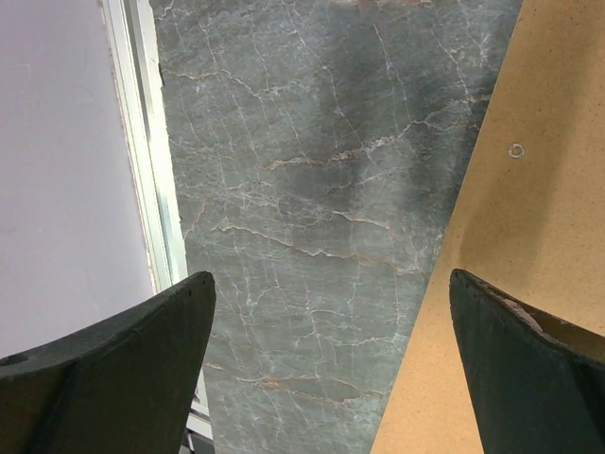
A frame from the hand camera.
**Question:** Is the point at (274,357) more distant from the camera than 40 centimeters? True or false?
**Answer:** False

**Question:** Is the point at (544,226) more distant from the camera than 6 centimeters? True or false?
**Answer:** True

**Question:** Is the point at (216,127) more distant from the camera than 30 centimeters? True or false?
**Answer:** False

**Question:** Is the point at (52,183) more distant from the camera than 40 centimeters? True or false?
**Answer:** False

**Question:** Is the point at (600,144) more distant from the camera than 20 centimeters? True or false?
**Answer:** False

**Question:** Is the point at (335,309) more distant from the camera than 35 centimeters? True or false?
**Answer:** False

